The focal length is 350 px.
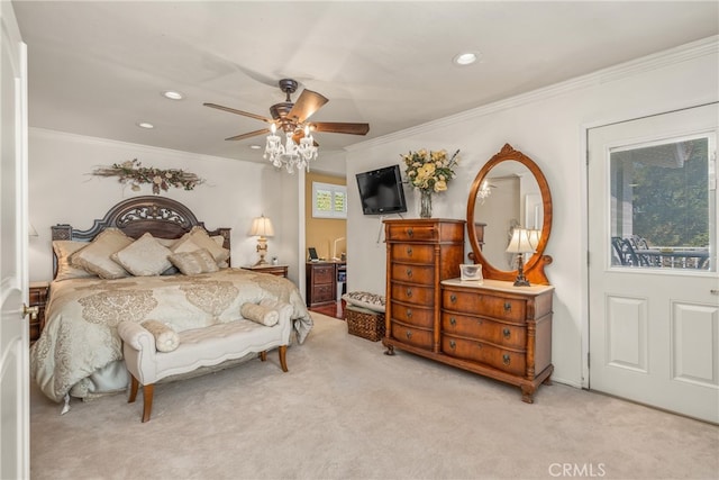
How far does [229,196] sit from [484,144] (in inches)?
157

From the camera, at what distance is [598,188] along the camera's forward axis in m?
2.75

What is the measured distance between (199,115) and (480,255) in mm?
3161

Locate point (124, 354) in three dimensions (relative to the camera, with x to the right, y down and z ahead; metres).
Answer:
(-1.77, 0.86, 2.64)

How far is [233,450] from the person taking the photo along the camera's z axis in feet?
6.79

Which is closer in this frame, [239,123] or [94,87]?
[94,87]

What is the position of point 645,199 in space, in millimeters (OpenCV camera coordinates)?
(2090, -296, 2562)

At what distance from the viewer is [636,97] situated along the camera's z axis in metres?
2.56

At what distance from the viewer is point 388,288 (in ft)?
12.1

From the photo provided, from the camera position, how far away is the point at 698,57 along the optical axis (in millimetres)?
2316

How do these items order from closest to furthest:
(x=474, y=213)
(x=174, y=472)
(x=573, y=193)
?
1. (x=174, y=472)
2. (x=573, y=193)
3. (x=474, y=213)

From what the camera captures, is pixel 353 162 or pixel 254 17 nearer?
pixel 254 17

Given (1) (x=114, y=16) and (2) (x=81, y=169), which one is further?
(2) (x=81, y=169)

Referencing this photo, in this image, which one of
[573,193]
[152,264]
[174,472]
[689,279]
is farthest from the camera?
[152,264]

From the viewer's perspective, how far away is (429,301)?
330 centimetres

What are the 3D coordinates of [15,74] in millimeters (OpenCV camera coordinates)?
(-1360, -652, 1385)

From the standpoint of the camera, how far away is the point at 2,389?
3.62ft

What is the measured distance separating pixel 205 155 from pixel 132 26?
3.45 meters

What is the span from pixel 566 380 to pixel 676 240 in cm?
135

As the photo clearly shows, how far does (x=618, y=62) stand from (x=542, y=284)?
175 centimetres

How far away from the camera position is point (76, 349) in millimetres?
2562

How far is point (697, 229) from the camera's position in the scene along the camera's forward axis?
7.70 ft

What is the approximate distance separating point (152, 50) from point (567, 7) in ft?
8.37
